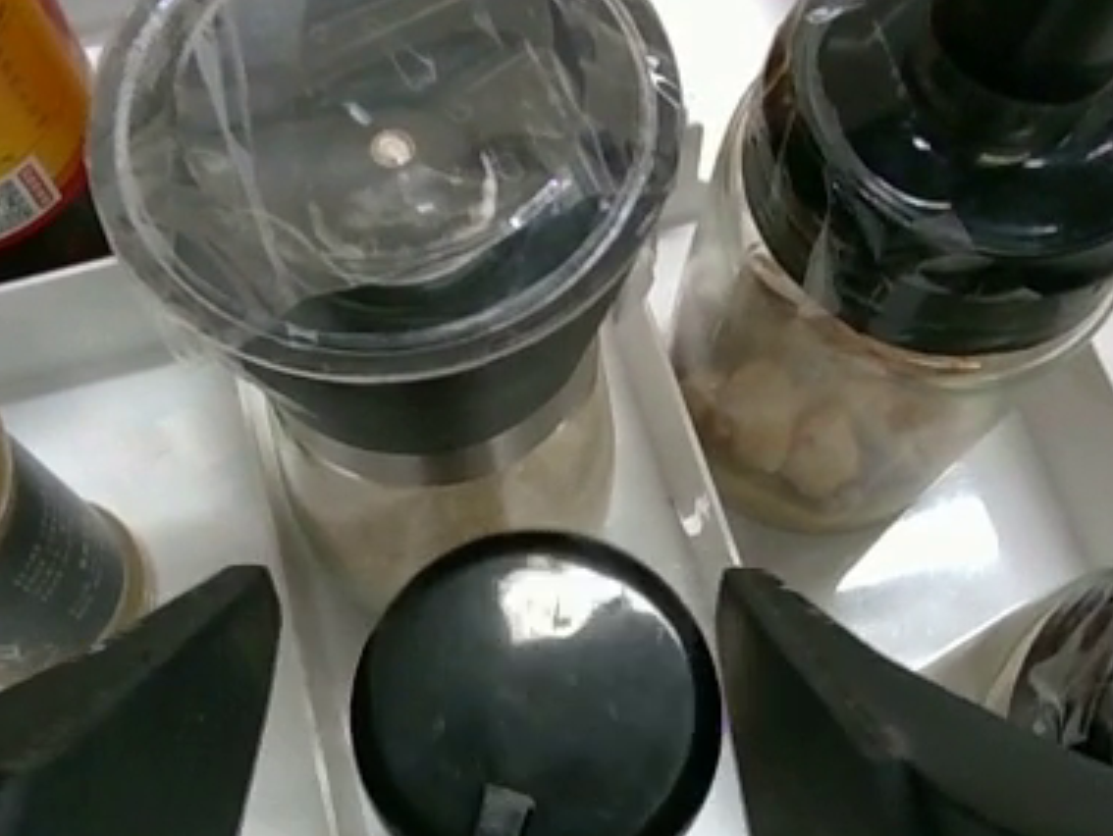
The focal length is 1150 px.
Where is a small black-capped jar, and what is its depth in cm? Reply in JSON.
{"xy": [534, 716], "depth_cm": 12.0}
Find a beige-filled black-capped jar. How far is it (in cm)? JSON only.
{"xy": [934, 186], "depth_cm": 14.2}
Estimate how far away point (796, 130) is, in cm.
14.9
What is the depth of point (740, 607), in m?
0.136
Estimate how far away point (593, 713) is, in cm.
12.0
